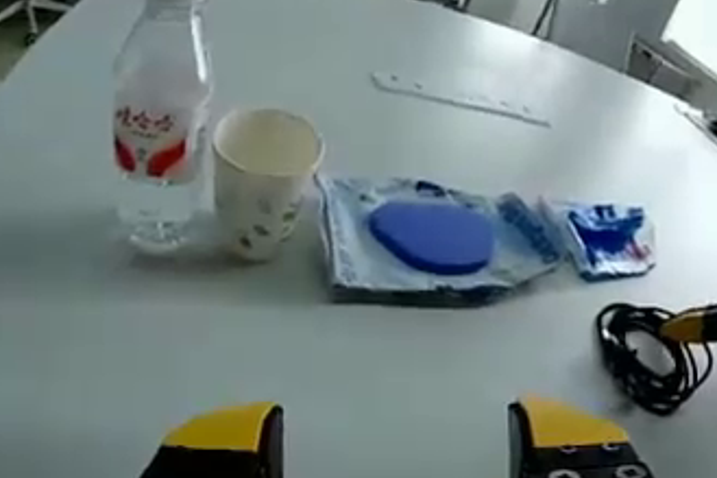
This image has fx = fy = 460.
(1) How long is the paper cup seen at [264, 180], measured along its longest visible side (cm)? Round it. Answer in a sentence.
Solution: The physical length of the paper cup seen at [264, 180] comes to roughly 9 cm.
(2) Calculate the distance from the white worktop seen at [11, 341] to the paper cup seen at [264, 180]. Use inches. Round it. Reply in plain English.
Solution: Straight-line distance, the white worktop seen at [11, 341] to the paper cup seen at [264, 180]: 7 in.
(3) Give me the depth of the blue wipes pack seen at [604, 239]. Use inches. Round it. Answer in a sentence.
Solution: Along the camera's viewing axis, the blue wipes pack seen at [604, 239] is 17 in out.
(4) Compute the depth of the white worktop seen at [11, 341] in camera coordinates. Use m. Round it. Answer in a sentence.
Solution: The camera sees the white worktop seen at [11, 341] at a depth of 0.17 m.
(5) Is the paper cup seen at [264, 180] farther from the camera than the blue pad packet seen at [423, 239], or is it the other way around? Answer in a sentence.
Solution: Comparing the blue pad packet seen at [423, 239] and the paper cup seen at [264, 180], the more distant object is the blue pad packet.
